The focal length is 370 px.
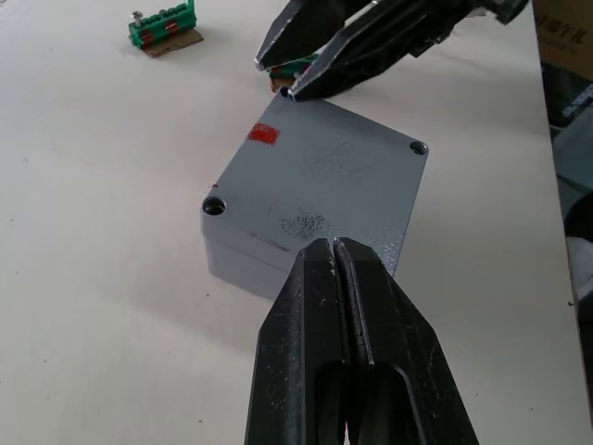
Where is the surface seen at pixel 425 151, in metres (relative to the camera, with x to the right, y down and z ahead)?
(0.056, -0.030, 0.158)

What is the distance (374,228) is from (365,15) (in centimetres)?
8.4

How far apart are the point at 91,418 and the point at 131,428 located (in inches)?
0.61

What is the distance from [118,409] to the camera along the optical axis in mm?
142

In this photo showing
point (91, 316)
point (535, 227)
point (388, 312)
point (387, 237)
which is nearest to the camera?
point (388, 312)

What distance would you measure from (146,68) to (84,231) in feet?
0.388

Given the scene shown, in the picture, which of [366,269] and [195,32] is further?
[195,32]

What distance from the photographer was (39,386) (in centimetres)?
14.1

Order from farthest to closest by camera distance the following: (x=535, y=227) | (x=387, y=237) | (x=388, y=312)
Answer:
1. (x=535, y=227)
2. (x=387, y=237)
3. (x=388, y=312)

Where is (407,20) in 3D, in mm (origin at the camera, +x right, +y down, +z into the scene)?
(43, -78, 142)

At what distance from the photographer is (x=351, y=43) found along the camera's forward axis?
14.3cm

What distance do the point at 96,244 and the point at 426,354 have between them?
0.161 meters

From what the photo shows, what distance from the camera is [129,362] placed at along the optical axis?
0.151 meters

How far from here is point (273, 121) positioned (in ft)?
0.500

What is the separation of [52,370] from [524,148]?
30.4 centimetres

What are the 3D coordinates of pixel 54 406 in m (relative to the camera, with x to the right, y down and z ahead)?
(-0.093, 0.071, 0.138)

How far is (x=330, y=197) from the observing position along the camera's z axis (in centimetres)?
13.8

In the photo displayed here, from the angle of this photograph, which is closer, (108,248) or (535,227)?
(108,248)

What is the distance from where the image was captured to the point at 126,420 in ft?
0.462

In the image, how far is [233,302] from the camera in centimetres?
17.0

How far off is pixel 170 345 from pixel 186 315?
1.4 cm

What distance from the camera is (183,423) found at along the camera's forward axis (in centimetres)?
14.4
